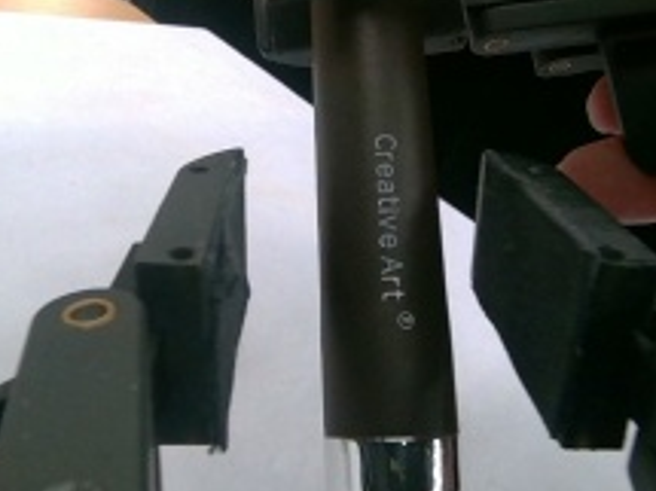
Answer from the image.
Which lies at a shorter distance from the camera: the brush handle at pixel <389, 275> or the point at <108, 282>?
the brush handle at pixel <389, 275>
i need the depth for the point at <456, 297>
roughly 30.6 centimeters
Give me the depth of the point at <196, 346>.
roughly 8.0 centimeters
Looking at this photo, is the point at <62, 129> farther from the camera than the point at <71, 483>?
yep
Quick check: how far is the brush handle at pixel <389, 275> from the point at <62, 129>?
roughly 22.7 centimeters
